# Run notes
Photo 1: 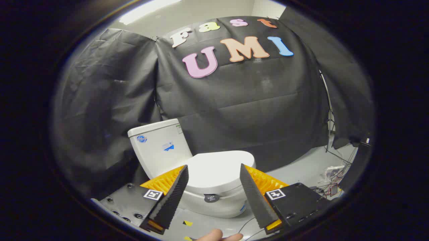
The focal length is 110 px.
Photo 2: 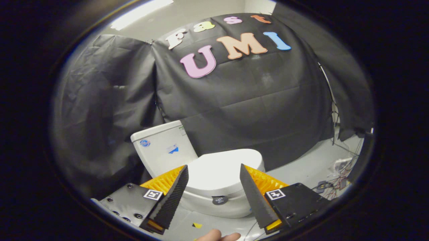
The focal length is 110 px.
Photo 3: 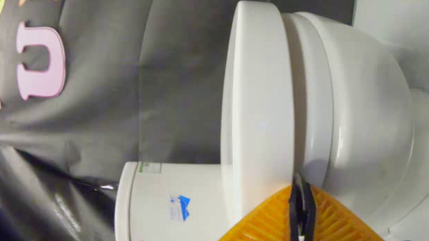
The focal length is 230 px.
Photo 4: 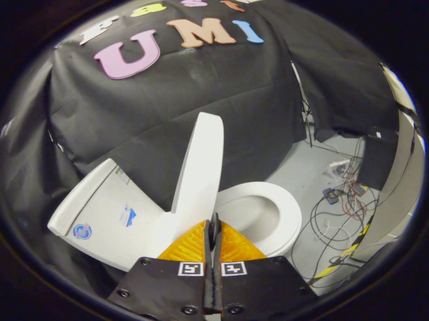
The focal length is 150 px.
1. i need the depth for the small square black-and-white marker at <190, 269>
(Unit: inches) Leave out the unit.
2.2
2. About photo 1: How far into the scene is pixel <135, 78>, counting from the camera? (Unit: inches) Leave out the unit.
25.9
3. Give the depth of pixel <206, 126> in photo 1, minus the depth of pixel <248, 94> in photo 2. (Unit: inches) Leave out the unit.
5.1
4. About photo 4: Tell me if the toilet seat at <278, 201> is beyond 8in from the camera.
yes
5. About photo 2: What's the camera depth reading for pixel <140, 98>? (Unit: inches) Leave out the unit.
28.1
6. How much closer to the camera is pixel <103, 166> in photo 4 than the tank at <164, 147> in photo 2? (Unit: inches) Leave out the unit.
7.5
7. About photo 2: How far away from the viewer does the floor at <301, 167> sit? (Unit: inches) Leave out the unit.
23.3
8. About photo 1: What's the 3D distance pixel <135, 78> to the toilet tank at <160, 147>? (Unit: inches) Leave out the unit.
28.5
